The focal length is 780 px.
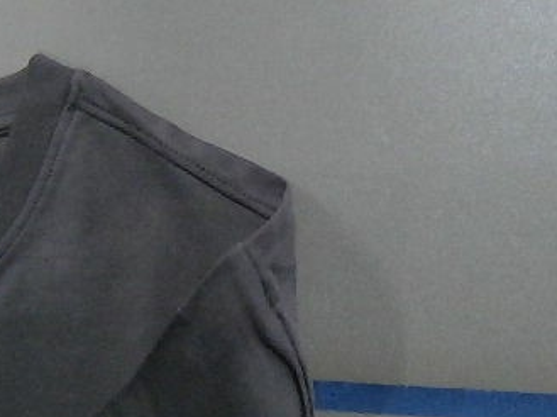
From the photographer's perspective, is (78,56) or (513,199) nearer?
(513,199)

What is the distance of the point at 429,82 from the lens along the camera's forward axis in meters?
0.274

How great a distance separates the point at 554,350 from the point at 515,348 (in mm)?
12

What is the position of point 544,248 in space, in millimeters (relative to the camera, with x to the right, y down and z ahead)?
(88, 13, 256)

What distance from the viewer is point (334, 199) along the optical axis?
27.2 centimetres

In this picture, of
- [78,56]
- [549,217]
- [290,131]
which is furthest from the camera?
[78,56]

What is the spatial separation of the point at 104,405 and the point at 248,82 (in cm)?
12.5

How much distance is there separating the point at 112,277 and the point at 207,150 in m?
0.056

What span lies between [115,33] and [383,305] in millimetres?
143

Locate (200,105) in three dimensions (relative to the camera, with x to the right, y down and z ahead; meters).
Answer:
(-0.028, -0.037, 0.287)

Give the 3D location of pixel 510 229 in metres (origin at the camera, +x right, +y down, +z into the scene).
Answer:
(0.078, 0.007, 0.260)

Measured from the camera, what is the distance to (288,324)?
0.264 m

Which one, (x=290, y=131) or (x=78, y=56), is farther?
(x=78, y=56)

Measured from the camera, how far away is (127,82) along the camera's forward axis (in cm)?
29.5

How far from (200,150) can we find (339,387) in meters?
0.097

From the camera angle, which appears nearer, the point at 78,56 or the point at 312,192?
the point at 312,192

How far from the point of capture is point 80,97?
0.296 metres

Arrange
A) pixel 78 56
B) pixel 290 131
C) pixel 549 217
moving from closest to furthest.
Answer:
pixel 549 217
pixel 290 131
pixel 78 56

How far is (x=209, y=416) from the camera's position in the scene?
0.264m

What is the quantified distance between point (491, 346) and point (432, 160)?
66mm

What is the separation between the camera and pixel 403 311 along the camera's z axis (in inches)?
10.25

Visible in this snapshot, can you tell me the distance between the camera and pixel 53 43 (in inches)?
11.97

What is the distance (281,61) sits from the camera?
28.5cm
